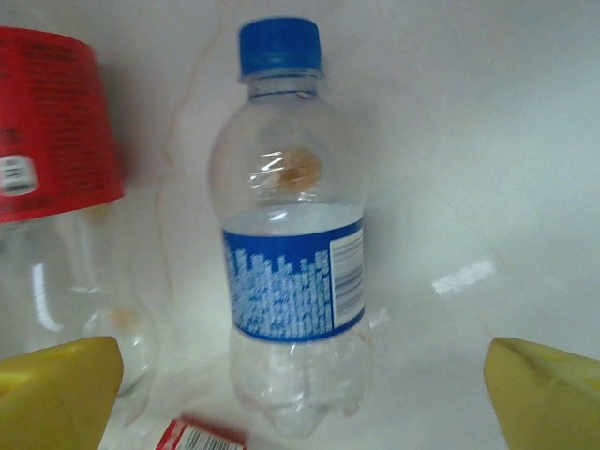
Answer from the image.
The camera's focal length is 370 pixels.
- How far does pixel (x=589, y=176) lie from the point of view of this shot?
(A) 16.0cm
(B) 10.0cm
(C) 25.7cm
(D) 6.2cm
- A
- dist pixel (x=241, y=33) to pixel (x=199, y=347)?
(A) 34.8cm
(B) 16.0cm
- B
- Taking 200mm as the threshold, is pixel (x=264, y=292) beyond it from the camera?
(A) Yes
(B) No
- B
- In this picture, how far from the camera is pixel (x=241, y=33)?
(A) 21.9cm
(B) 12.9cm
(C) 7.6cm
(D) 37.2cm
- B
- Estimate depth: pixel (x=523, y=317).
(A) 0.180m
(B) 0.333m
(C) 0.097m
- A
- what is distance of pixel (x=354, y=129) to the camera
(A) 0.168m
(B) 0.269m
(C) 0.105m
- A
